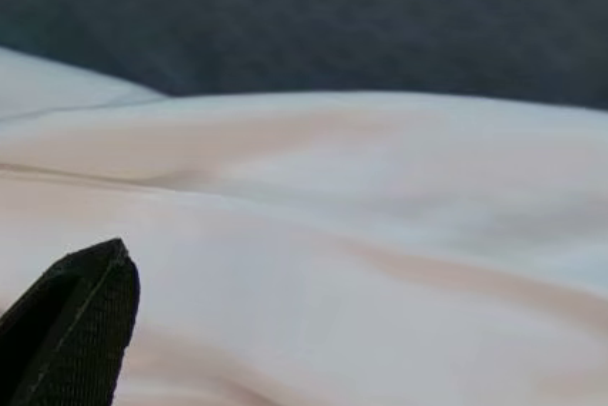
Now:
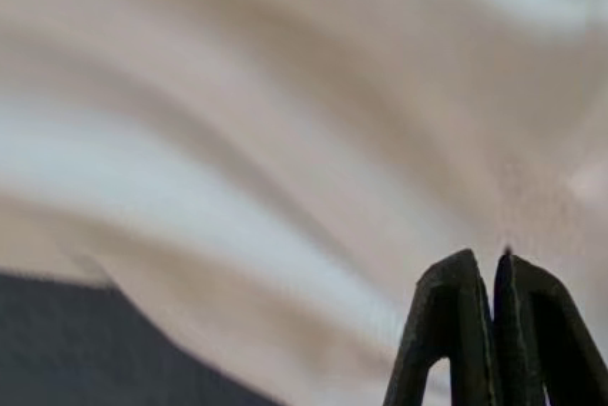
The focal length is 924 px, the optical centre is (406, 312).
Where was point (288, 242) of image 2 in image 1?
out of view
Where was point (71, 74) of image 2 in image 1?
out of view
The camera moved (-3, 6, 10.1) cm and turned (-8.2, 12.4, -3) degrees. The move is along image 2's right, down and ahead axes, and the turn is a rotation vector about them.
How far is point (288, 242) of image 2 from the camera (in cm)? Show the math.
Same point in image 1: out of view, so can't triangulate
Depth by eye: about 15.0 cm
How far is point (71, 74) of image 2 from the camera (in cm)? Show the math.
Same point in image 1: out of view, so can't triangulate
Depth by eye: about 15.1 cm
